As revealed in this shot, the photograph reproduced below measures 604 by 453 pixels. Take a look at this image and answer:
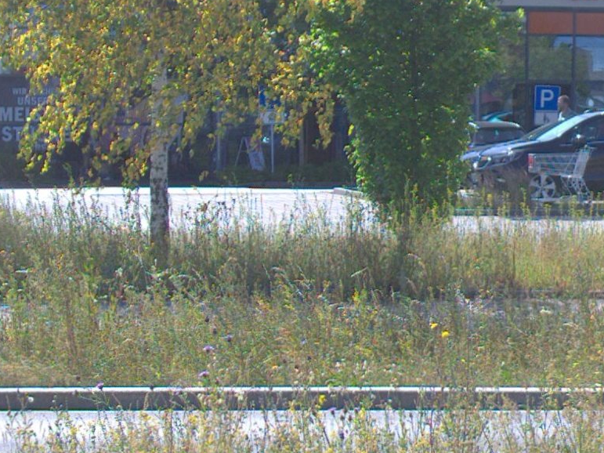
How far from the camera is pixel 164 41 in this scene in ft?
69.3

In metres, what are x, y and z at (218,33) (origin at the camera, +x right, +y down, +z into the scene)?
(-0.65, -1.51, 21.18)

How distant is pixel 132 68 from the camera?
21629 mm

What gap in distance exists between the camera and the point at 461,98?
90.7ft

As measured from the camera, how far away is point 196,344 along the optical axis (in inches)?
606

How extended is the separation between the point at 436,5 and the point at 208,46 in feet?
20.6

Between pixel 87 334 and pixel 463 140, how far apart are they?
1323 centimetres

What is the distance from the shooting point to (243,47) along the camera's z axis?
2120 centimetres

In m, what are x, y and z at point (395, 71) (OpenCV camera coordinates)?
(0.98, -1.61, 28.14)

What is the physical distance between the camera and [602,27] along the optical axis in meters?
70.4

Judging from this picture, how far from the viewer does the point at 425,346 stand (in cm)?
1552

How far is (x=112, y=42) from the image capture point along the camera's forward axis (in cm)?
2158

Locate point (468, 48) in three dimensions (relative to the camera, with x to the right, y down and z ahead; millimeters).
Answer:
(1703, -1810, 27412)

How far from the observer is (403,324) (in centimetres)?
1589
